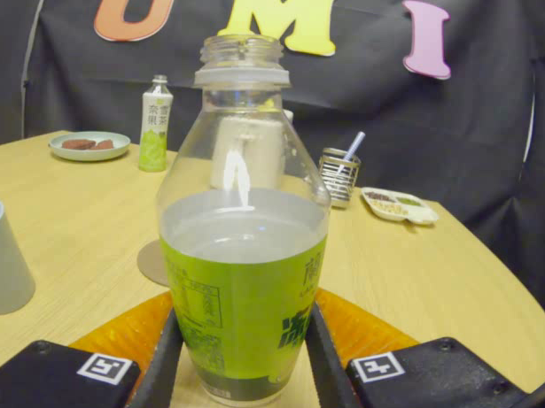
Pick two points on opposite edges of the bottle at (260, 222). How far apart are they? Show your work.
True span ≈ 5.8 cm
Opposite edges: (158, 211), (326, 229)
Span in the image = sqrt((326 - 158)^2 + (229 - 211)^2) = 169 px
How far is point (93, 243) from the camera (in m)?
0.307
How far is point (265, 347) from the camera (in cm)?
9.5
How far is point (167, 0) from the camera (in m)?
0.698
